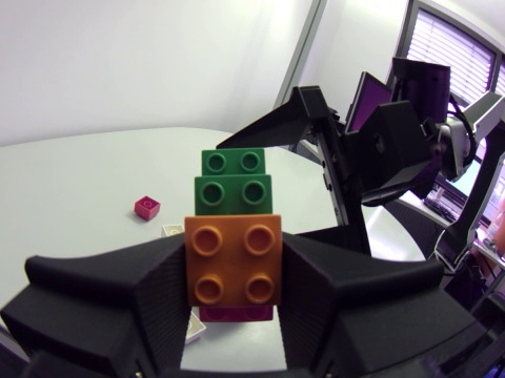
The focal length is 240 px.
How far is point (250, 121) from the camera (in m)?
1.302
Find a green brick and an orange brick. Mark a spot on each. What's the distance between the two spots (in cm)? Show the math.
Green brick: pixel (234, 194), depth: about 9.6 cm
Orange brick: pixel (234, 242), depth: about 8.2 cm
Difference across the image: about 1.6 cm
Depth difference = 9.6 - 8.2 = 1.4 cm
Distance = sqrt(difference across the image^2 + depth difference^2) = sqrt(1.6^2 + 1.4^2) = 2.1 cm
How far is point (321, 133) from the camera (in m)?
0.181
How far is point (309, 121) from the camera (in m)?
0.174
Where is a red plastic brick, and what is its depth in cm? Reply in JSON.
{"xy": [146, 206], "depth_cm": 37.2}
